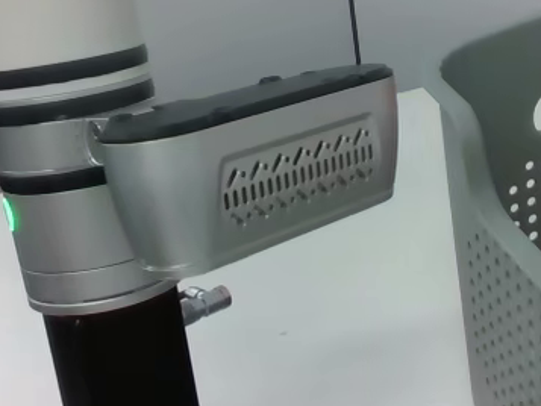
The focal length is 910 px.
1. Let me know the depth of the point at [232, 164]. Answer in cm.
Approximately 28.4 centimeters.
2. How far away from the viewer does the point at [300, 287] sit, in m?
Approximately 0.600 meters.
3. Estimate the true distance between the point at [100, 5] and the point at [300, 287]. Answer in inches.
Approximately 13.2 inches.
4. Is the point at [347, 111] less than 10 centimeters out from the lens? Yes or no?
No.
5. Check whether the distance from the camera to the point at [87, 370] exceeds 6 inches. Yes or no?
Yes.
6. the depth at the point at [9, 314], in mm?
Approximately 630 millimeters.
